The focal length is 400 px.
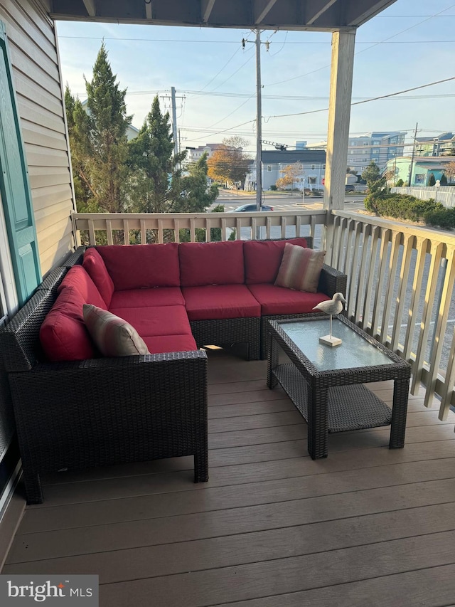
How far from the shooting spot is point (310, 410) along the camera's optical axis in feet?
6.75

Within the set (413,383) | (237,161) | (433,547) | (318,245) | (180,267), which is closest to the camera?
(433,547)

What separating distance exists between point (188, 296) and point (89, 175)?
3.85 meters

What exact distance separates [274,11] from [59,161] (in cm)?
241

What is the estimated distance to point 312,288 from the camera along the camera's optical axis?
337 cm

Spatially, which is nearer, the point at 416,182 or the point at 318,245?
the point at 416,182

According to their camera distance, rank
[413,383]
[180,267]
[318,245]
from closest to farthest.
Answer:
[413,383] → [180,267] → [318,245]

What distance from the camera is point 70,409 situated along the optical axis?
1.73 m

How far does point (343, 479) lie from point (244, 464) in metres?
0.49

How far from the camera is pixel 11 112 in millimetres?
2059

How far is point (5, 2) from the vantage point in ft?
7.43

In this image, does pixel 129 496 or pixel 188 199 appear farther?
pixel 188 199

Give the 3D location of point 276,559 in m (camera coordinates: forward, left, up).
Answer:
(1.53, -0.19, -0.97)

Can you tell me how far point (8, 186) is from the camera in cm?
191

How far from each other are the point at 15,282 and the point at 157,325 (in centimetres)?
95

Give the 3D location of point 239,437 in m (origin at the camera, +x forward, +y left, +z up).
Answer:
(2.27, -0.07, -0.76)

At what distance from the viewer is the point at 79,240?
4227 mm

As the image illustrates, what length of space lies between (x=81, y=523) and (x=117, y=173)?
5540mm

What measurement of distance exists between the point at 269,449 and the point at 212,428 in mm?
370

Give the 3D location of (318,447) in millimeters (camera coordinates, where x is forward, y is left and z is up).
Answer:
(2084, -470, -748)

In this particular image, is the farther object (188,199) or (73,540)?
(188,199)

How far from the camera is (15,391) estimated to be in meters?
1.66

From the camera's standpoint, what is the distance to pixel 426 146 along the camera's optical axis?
2512 millimetres
